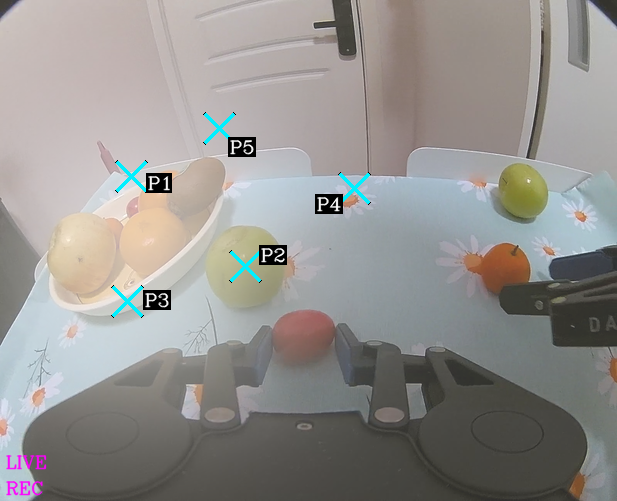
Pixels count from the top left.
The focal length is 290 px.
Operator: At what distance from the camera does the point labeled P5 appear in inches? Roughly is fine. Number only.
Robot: 45
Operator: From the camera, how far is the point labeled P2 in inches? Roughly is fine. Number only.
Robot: 7
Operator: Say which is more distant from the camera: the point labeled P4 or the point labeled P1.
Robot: point labeled P1
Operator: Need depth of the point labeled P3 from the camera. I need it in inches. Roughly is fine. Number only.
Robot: 7
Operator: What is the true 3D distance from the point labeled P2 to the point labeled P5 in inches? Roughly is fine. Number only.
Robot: 47
